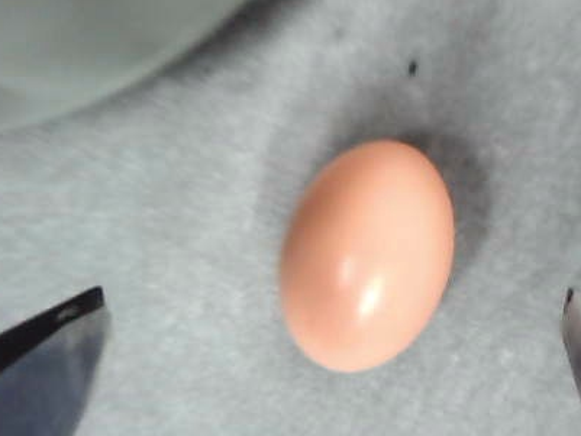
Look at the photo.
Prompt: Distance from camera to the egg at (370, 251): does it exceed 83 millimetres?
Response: Yes

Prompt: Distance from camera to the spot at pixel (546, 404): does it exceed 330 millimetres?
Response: No

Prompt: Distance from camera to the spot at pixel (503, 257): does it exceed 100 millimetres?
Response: Yes

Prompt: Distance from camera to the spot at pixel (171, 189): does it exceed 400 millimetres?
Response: No

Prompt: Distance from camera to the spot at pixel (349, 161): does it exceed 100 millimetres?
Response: Yes

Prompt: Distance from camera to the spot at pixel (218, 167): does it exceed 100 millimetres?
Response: Yes

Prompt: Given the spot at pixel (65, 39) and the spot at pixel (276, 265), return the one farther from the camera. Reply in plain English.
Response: Of the spot at pixel (65, 39) and the spot at pixel (276, 265), the one with the larger depth is the spot at pixel (276, 265).

